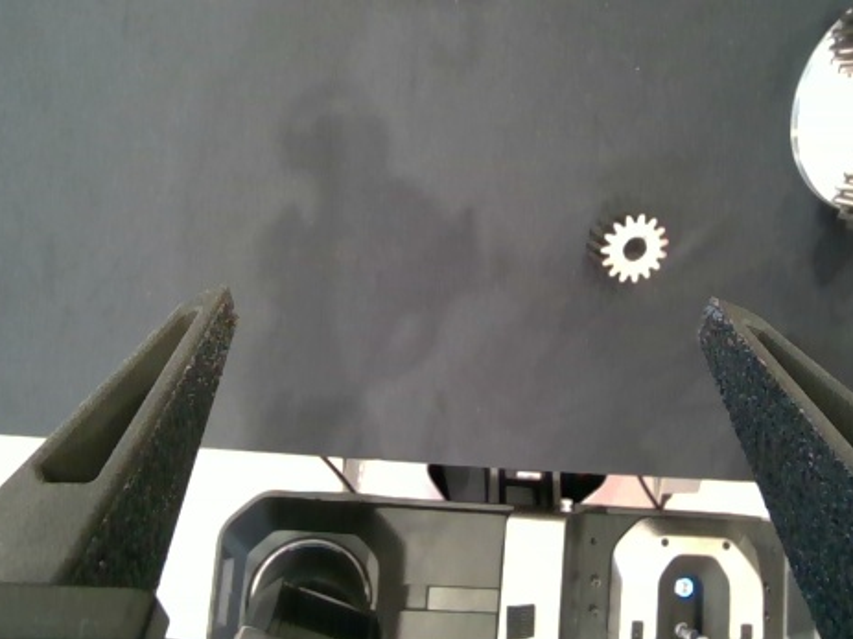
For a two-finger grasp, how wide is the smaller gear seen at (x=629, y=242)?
4.4 cm wide.

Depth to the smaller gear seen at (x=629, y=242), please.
I'd estimate 37.3 cm.

